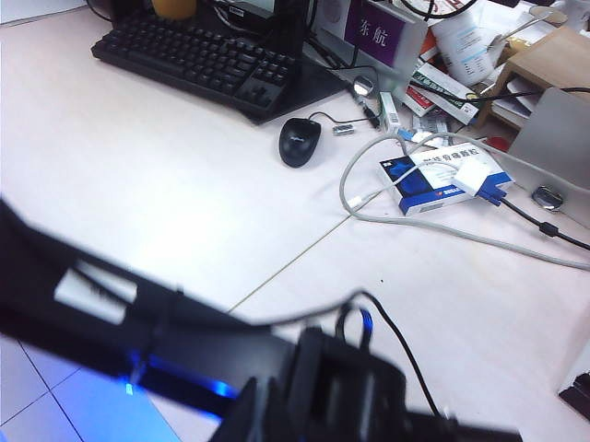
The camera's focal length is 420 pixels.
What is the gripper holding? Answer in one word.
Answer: Nothing
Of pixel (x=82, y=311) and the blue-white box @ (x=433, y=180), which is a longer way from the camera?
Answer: the blue-white box @ (x=433, y=180)
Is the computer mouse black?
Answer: Yes, the computer mouse is black.
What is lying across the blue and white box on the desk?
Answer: A cable with a white adapter and a blue plug is lying across the box.
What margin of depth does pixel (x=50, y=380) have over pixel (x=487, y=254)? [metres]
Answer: 0.558 metres
